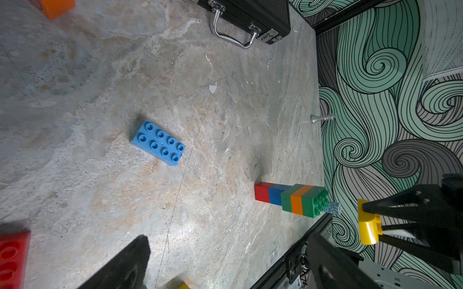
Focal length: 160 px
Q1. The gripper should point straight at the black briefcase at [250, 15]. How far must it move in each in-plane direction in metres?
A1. Correction is 0.043 metres to the right and 0.161 metres up.

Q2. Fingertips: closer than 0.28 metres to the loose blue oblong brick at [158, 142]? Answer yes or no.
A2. yes

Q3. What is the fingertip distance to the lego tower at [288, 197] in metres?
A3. Around 0.234 metres, I'd say.

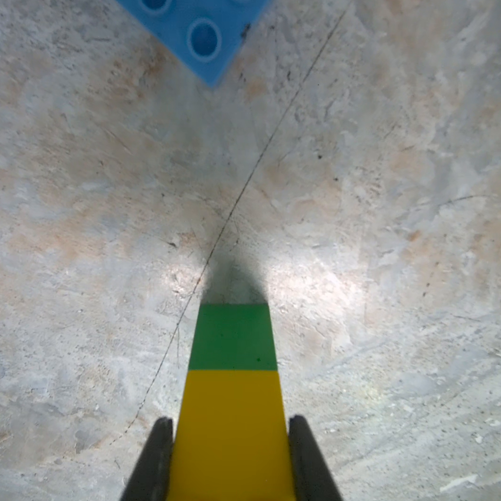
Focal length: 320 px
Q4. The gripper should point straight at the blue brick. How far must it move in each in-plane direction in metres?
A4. Correction is 0.010 metres to the left and 0.104 metres up.

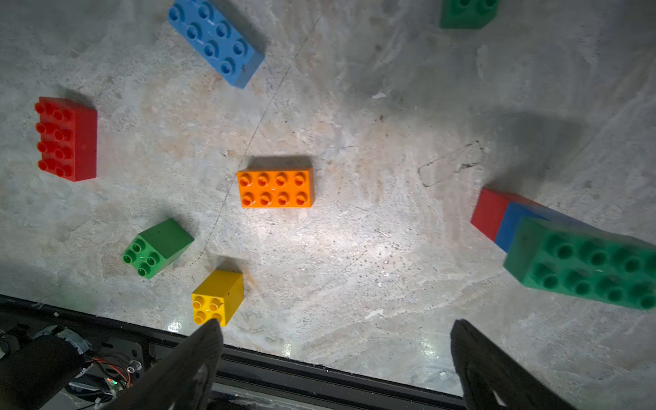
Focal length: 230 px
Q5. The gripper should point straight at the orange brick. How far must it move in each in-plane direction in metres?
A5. Correction is 0.052 metres to the left and 0.009 metres up.

